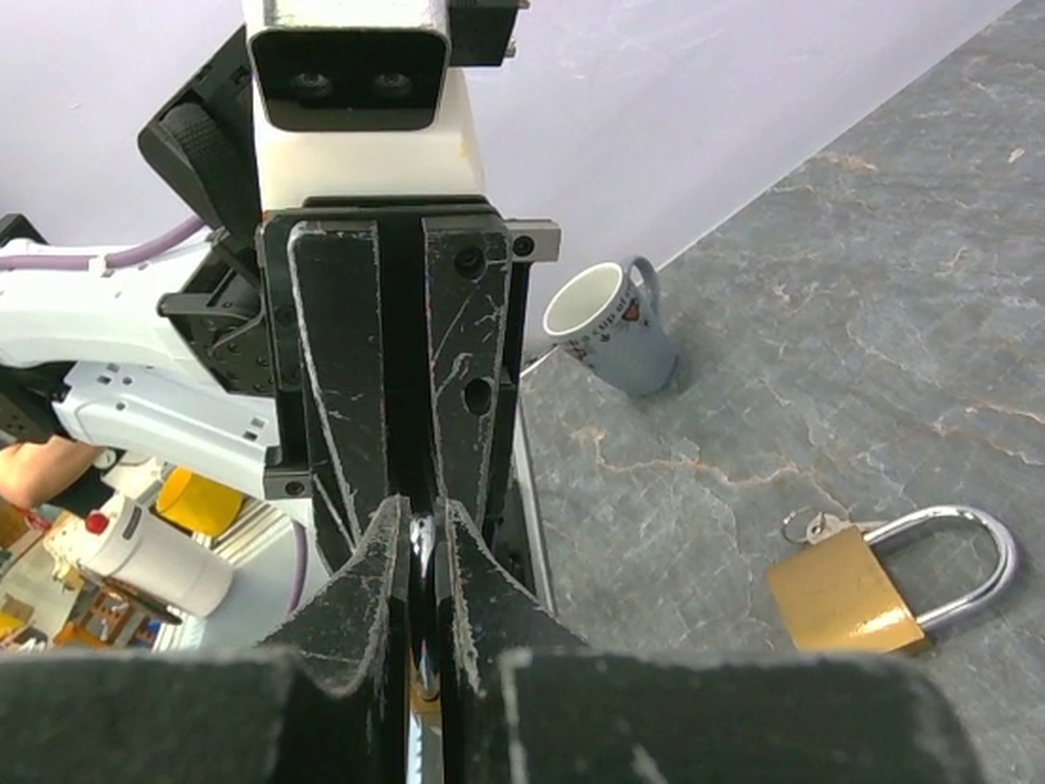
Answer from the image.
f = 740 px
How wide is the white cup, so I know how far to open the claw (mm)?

The white cup has a width of 74 millimetres.

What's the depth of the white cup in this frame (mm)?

The depth of the white cup is 507 millimetres.

